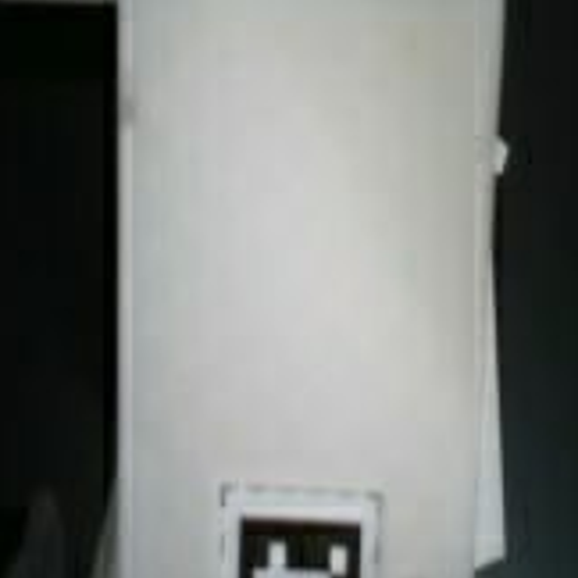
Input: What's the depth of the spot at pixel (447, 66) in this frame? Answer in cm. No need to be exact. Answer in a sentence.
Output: From where the picture was taken, the spot at pixel (447, 66) is about 8 cm away.
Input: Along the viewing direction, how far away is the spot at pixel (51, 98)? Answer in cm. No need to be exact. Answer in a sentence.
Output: From the lens, the spot at pixel (51, 98) is about 24 cm away.
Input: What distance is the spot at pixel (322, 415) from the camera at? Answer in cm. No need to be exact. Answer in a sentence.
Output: The spot at pixel (322, 415) lies at roughly 9 cm from the camera.
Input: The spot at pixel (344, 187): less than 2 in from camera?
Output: No.
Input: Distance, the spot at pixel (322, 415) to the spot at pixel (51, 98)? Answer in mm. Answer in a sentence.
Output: As the crow flies, the spot at pixel (322, 415) to the spot at pixel (51, 98) is 188 mm.
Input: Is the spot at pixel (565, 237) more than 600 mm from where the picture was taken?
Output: No.
